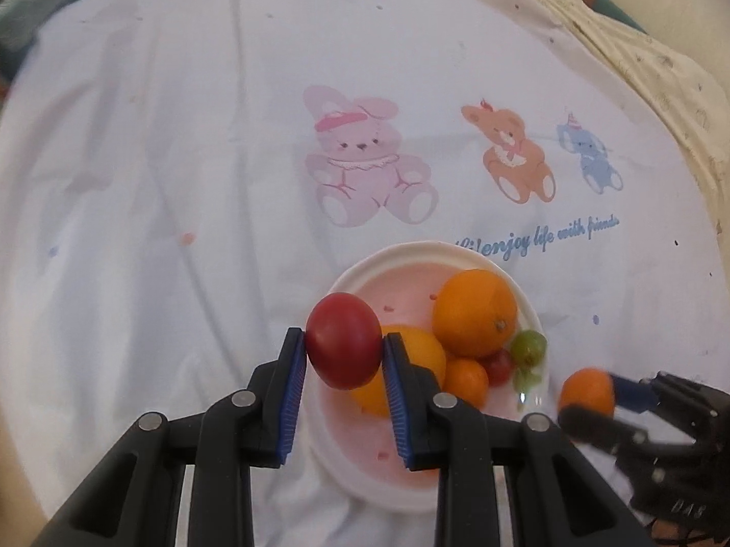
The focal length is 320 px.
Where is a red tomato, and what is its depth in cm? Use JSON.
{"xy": [342, 335], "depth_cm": 10.9}
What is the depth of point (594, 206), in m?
0.287
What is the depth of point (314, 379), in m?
0.187
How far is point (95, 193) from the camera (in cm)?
20.3
